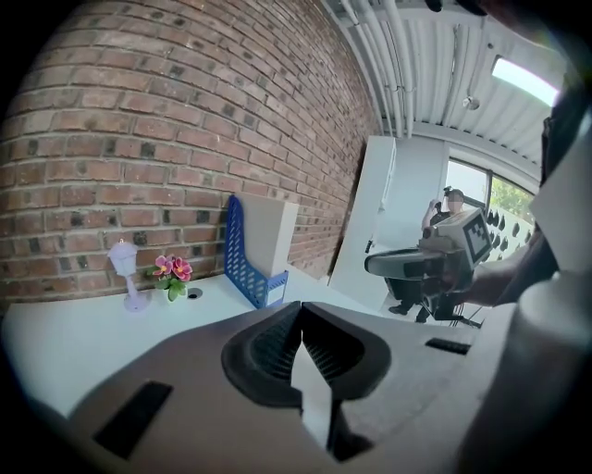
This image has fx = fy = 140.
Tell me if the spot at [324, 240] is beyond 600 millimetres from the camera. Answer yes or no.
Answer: Yes
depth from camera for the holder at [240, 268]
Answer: 432 millimetres
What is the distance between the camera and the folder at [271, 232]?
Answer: 352 millimetres
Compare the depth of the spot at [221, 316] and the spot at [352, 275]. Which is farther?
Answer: The spot at [352, 275]
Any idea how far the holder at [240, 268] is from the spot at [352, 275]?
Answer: 1225 millimetres
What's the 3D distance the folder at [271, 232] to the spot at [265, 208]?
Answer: 68 millimetres
